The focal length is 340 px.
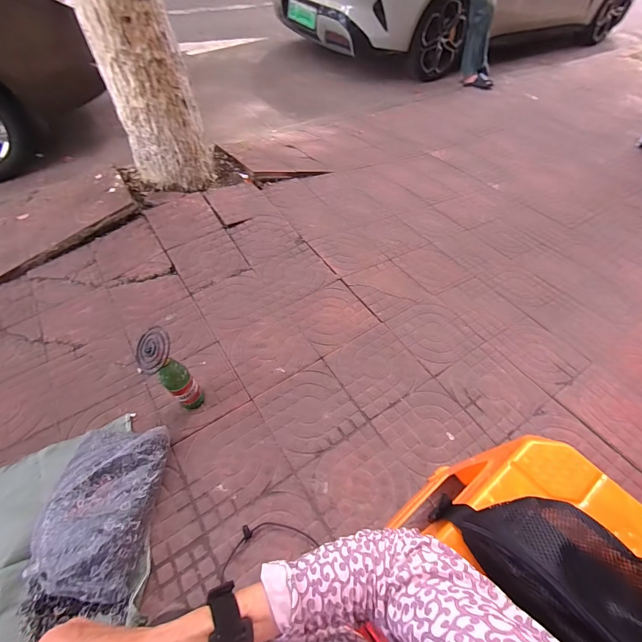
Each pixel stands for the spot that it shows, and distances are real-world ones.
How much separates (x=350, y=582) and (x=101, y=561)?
0.66 m

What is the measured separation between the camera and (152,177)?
4.796ft

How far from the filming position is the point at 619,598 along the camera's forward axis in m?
0.31

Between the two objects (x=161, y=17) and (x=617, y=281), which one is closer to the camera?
(x=161, y=17)

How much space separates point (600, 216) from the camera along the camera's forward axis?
1581 mm

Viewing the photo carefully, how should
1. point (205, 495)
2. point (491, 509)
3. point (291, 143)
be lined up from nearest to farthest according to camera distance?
point (491, 509), point (205, 495), point (291, 143)

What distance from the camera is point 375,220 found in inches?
58.73

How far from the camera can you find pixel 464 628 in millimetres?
222

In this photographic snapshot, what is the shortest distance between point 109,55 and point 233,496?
4.865 feet

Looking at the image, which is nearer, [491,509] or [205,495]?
[491,509]

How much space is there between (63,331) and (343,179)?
134.5cm

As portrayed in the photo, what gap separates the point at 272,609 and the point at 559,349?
1167 mm

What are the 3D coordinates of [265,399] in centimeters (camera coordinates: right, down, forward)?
(-15.8, 22.7, 96.2)

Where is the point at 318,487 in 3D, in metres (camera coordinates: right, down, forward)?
(-0.005, 0.418, 0.836)

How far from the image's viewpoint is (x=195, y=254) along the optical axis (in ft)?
4.19

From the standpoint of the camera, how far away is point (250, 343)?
1075mm

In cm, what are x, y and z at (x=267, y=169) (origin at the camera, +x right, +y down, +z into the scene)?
(-25.2, -71.7, 162.7)

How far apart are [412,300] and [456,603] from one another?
1.01m

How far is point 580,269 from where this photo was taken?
4.496 feet

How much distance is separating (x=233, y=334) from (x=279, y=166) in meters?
1.01

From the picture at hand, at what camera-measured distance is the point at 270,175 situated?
158.8 centimetres

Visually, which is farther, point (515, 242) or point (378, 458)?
point (515, 242)

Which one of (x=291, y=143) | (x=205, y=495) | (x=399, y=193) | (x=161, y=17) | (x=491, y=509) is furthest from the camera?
(x=291, y=143)
